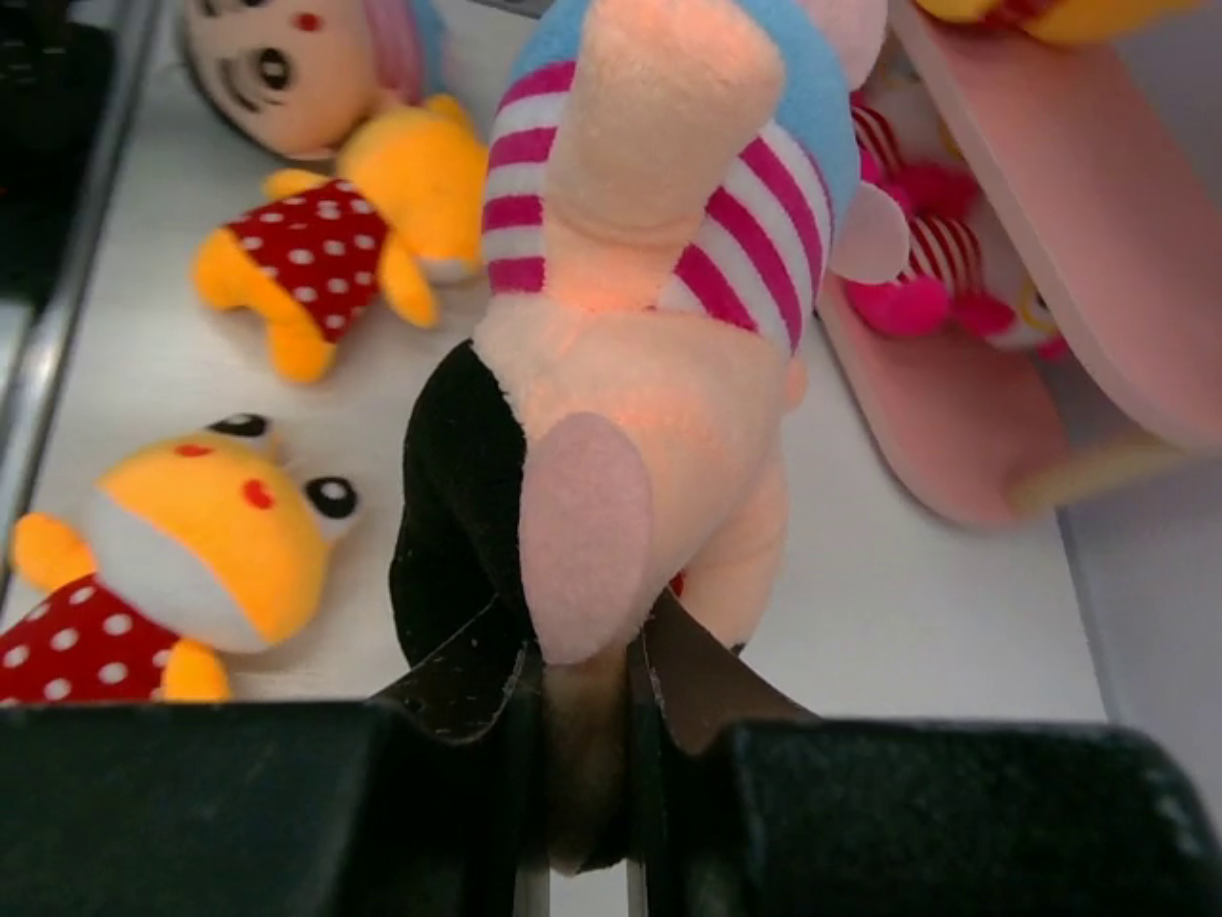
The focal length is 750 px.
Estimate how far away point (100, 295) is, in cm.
42.5
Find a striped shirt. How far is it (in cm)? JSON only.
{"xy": [749, 272], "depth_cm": 12.6}
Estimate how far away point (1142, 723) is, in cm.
56.0
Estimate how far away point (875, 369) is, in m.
0.564
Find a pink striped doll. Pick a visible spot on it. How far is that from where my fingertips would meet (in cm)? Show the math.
Where the fingertips would meet: pixel (592, 566), depth ≈ 14.9 cm
Pink striped doll: pixel (294, 71), depth ≈ 42.9 cm
Ahead = object depth - fingertip depth = 42.9 - 14.9 = 28.0 cm
Right of the fingertips ≈ -17.9 cm
Down from the fingertips ≈ -24.8 cm
Total distance = sqrt(ahead^2 + right^2 + down^2) = sqrt(28.0^2 + (-17.9)^2 + (-24.8)^2) = 41.5 cm
